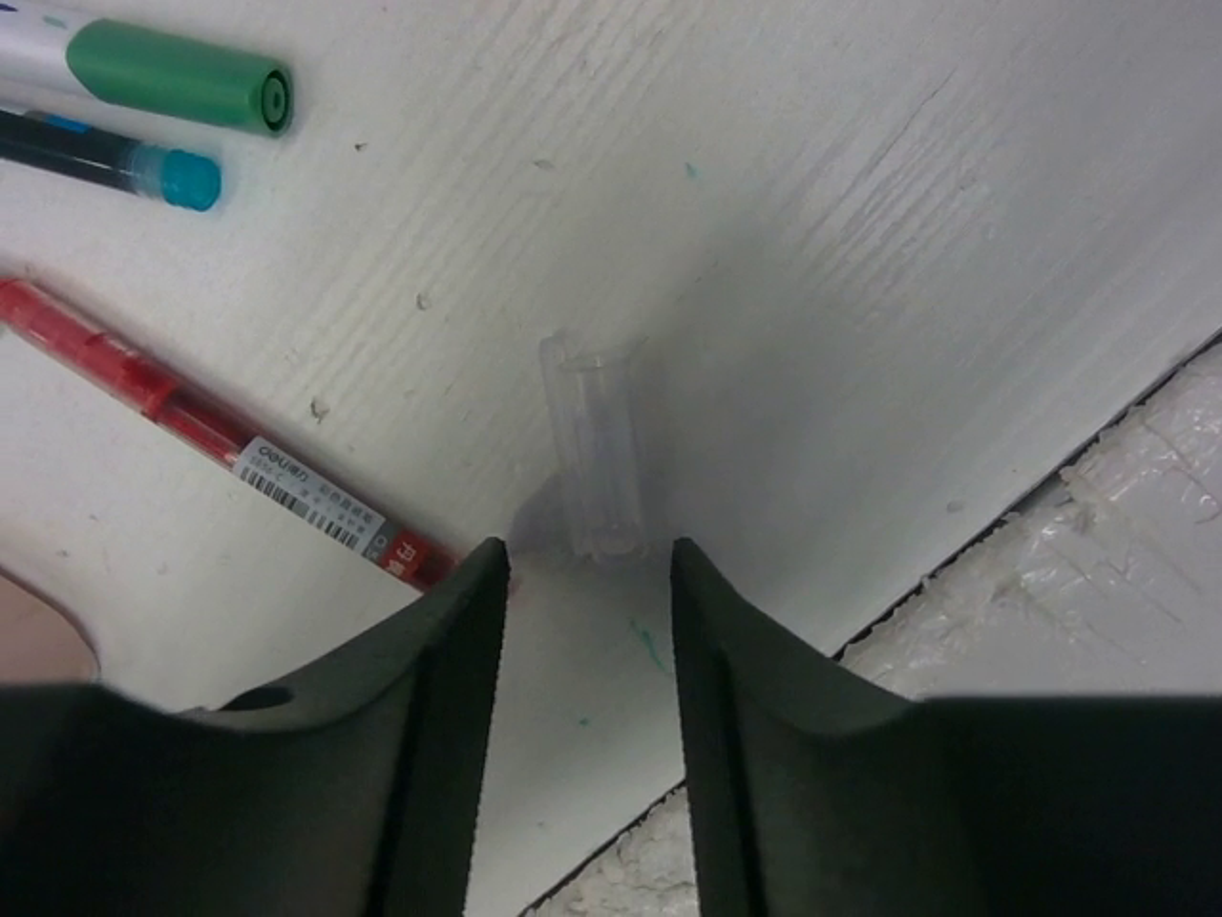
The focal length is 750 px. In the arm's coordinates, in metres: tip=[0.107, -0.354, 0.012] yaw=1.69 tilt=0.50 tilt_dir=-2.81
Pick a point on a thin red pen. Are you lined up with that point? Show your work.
Thin red pen: at (62, 333)
Where the gripper would land: (586, 571)
Error right in the image ≈ -0.097 m
Error up in the image ≈ 0.048 m
Image right, in the arm's axes = (cos(yaw), sin(yaw)) = (cos(1.69), sin(1.69)) = (-0.119, 0.993)
Image up, in the arm's axes = (-sin(yaw), cos(yaw)) = (-0.993, -0.119)
Move = error right × image right + error up × image up = -0.097 × (-0.119, 0.993) + 0.048 × (-0.993, -0.119) = (-0.036, -0.102) m
Target = tip + move = (0.107, -0.354) + (-0.036, -0.102) = (0.071, -0.456) m
Length of the move = √((-0.036)² + (-0.102)²) = 0.108 m
Lined up (within 0.02 m)? 0.108 ≥ 0.02, so no
